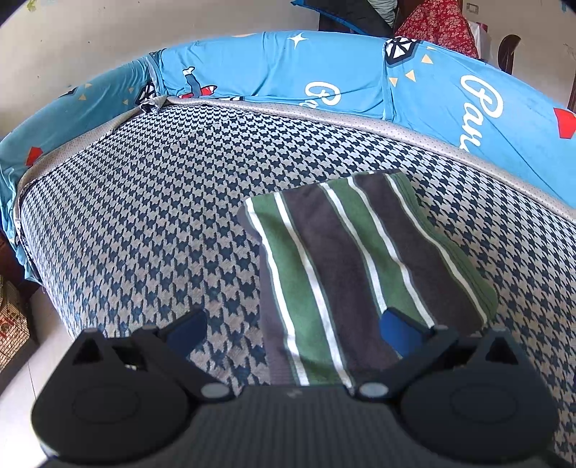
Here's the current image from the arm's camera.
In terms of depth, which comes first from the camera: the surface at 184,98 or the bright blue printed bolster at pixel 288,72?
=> The bright blue printed bolster at pixel 288,72 is the nearer one.
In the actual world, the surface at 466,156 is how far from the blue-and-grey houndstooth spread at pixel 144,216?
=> Looks like 19.8 inches.
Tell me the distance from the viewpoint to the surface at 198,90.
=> Roughly 24.1 inches.
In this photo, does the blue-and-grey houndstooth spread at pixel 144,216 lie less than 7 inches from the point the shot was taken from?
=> Nope
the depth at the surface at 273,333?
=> About 7.8 inches.
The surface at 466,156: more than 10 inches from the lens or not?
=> Yep
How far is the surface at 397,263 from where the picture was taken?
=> Maybe 8.5 inches.
